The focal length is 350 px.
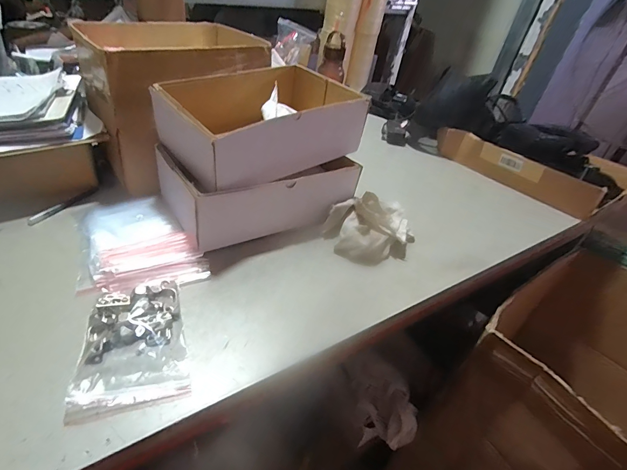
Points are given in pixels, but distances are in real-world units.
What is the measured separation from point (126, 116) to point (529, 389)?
0.774 meters

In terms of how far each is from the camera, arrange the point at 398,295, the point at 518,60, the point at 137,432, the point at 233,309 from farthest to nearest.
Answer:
the point at 518,60, the point at 398,295, the point at 233,309, the point at 137,432

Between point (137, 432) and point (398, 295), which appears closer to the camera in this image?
point (137, 432)

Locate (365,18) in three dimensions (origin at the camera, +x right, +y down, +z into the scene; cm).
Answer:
(16.6, -71.7, 119.4)

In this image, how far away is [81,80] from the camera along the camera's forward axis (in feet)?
2.088

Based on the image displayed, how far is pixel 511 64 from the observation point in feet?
6.672

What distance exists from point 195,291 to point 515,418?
0.577m

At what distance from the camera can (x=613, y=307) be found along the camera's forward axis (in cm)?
89.0

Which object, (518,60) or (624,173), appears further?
(518,60)

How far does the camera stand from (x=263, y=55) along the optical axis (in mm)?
652

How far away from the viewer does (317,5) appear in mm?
1146

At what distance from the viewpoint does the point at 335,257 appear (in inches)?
22.77

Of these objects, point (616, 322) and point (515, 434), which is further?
point (616, 322)

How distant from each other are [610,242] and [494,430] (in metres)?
0.779

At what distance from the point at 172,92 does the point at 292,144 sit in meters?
0.211

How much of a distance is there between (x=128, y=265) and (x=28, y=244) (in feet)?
0.571

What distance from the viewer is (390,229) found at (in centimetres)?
58.7

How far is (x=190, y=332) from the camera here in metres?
0.411

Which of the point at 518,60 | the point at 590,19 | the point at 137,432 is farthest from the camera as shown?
the point at 518,60

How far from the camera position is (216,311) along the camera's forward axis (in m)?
0.449

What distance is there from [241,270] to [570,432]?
545mm

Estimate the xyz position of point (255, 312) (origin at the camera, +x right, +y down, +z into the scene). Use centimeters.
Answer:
(-7.9, 10.3, 46.3)

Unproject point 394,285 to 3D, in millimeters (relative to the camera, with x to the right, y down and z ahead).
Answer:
(119, 77, 549)
